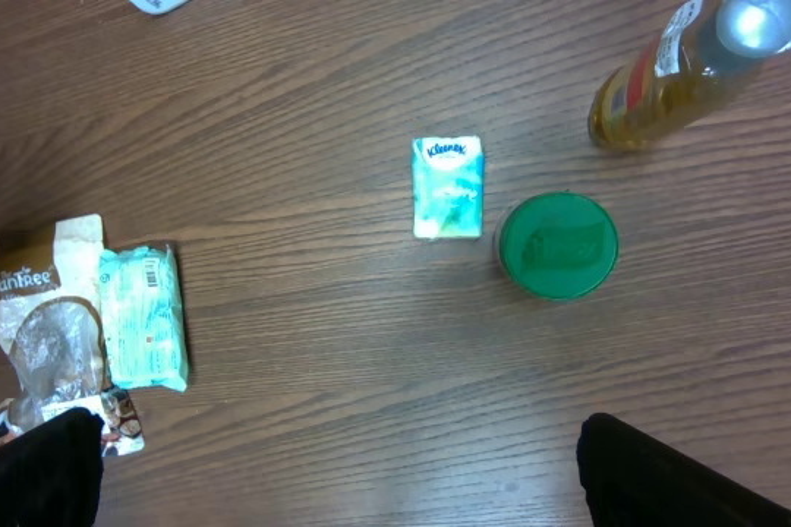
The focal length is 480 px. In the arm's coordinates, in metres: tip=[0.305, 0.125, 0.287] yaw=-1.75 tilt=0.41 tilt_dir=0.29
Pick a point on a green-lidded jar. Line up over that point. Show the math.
Green-lidded jar: at (555, 234)
Where the gripper would land: (424, 279)
Error right in the image ≈ 0.082 m
Error up in the image ≈ 0.038 m
Image right, in the arm's axes = (cos(yaw), sin(yaw)) = (cos(-1.75), sin(-1.75)) = (-0.178, -0.984)
Image up, in the arm's axes = (-sin(yaw), cos(yaw)) = (0.984, -0.178)
Move = error right · image right + error up · image up = 0.082 · (-0.178, -0.984) + 0.038 · (0.984, -0.178) = (0.023, -0.087) m
Goal = tip + move = (0.305, 0.125) + (0.023, -0.087) = (0.328, 0.038) m
Distance to move = √(0.023² + (-0.087)²) = 0.090 m
Already lined up (within 0.02 m)? 0.090 ≥ 0.02, so no
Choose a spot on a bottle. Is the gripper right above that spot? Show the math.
Bottle: at (699, 63)
Where the gripper would land: (424, 279)
Error right in the image ≈ 0.128 m
Error up in the image ≈ 0.117 m
Image right, in the arm's axes = (cos(yaw), sin(yaw)) = (cos(-1.75), sin(-1.75)) = (-0.178, -0.984)
Image up, in the arm's axes = (-sin(yaw), cos(yaw)) = (0.984, -0.178)
Move = error right · image right + error up · image up = 0.128 · (-0.178, -0.984) + 0.117 · (0.984, -0.178) = (0.092, -0.147) m
Goal = tip + move = (0.305, 0.125) + (0.092, -0.147) = (0.397, -0.022) m
Distance to move = √(0.092² + (-0.147)²) = 0.173 m
Lined up (within 0.02 m)? 0.173 ≥ 0.02, so no
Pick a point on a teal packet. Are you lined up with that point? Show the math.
Teal packet: at (139, 286)
Where the gripper would land: (424, 279)
Error right in the image ≈ -0.247 m
Error up in the image ≈ -0.010 m
Image right, in the arm's axes = (cos(yaw), sin(yaw)) = (cos(-1.75), sin(-1.75)) = (-0.178, -0.984)
Image up, in the arm's axes = (-sin(yaw), cos(yaw)) = (0.984, -0.178)
Move = error right · image right + error up · image up = -0.247 · (-0.178, -0.984) + (-0.010) · (0.984, -0.178) = (0.034, 0.245) m
Goal = tip + move = (0.305, 0.125) + (0.034, 0.245) = (0.339, 0.370) m
Distance to move = √(0.034² + 0.245²) = 0.247 m
Lined up (within 0.02 m)? 0.247 ≥ 0.02, so no
